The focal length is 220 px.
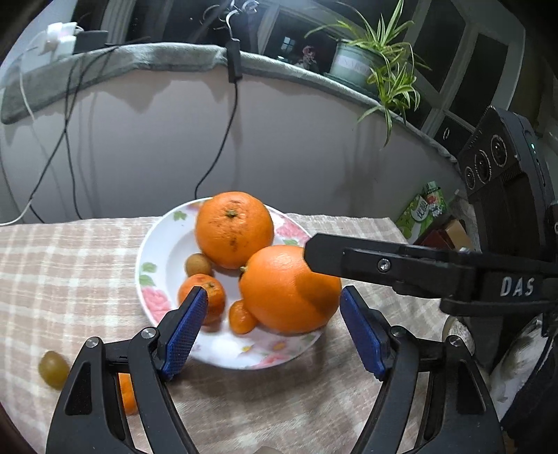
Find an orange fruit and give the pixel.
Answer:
(126, 393)

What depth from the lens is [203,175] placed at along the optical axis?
36.7 centimetres

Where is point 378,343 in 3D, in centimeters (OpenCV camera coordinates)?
(3.9, 4.2, 6.7)

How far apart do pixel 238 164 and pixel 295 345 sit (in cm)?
32.3

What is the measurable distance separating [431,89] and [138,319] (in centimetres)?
197.0

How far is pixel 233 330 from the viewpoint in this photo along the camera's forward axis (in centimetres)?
15.5

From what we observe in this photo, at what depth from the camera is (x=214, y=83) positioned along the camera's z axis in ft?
0.822

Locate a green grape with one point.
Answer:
(53, 365)

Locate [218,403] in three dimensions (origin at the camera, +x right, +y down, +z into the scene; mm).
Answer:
(-43, 129, 120)

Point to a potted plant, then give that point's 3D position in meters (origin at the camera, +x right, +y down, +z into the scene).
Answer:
(377, 63), at (0.213, -0.352, 0.306)

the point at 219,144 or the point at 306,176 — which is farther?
the point at 306,176

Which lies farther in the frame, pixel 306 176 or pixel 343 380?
pixel 306 176

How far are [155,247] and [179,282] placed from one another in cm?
3.7

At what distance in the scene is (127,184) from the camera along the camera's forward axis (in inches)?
12.37

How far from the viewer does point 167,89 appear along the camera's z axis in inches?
9.08

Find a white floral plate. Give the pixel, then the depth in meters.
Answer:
(164, 251), 0.175 meters

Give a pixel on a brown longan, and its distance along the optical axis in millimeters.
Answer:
[198,264], 169 millimeters

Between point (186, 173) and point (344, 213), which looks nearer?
point (186, 173)

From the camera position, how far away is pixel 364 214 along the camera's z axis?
63.9 centimetres

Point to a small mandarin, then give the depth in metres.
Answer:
(213, 288), 0.151 metres

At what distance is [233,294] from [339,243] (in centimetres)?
12.7

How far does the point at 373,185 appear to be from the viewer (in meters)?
0.545

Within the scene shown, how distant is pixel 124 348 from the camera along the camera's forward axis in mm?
62
